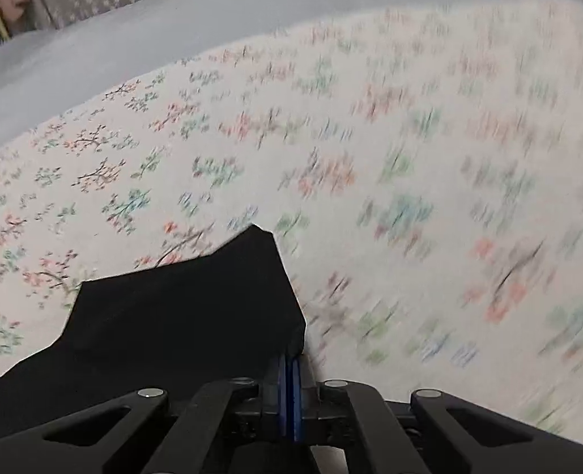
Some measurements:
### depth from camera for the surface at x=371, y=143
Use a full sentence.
Along the camera's viewing axis, the surface at x=371, y=143 is 29.8 centimetres out.

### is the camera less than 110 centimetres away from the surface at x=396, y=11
Yep

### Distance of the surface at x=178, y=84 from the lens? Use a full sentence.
The range from the camera to the surface at x=178, y=84 is 45.1 centimetres.

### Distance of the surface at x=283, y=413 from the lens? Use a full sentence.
In this image, the depth of the surface at x=283, y=413 is roughly 9.4 centimetres.

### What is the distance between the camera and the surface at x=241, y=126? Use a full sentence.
In this image, the depth of the surface at x=241, y=126 is roughly 35.2 centimetres.

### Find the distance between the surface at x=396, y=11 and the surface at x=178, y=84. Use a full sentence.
The surface at x=396, y=11 and the surface at x=178, y=84 are 31.2 centimetres apart.

